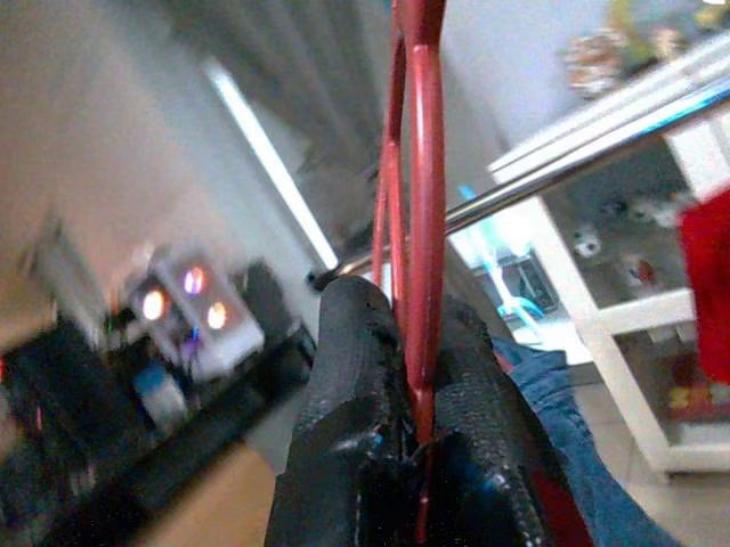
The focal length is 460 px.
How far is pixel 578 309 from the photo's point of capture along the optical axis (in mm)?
996

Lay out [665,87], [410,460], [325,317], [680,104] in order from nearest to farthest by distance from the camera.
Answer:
[410,460] → [325,317] → [680,104] → [665,87]

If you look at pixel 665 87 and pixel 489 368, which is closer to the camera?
pixel 489 368

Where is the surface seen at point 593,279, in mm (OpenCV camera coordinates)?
(484, 23, 983)

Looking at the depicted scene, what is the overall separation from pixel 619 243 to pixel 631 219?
0.194ft

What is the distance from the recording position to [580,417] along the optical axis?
0.324 metres

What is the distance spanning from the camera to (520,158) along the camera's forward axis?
0.927 m

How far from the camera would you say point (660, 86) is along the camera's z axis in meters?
0.784

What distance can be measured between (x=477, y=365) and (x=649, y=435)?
3.959 feet

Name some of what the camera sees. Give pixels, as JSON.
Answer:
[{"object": "red hanger", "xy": [418, 138]}]

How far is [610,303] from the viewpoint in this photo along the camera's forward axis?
3.247 ft

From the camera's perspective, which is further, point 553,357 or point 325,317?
point 553,357

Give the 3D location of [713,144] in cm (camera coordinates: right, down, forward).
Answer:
(58.1, -21.0, 77.2)

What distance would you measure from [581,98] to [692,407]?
0.760 m

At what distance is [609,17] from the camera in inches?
38.84

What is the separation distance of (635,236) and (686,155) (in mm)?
195

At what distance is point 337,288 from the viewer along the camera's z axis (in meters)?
0.086

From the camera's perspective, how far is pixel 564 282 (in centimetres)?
98.7
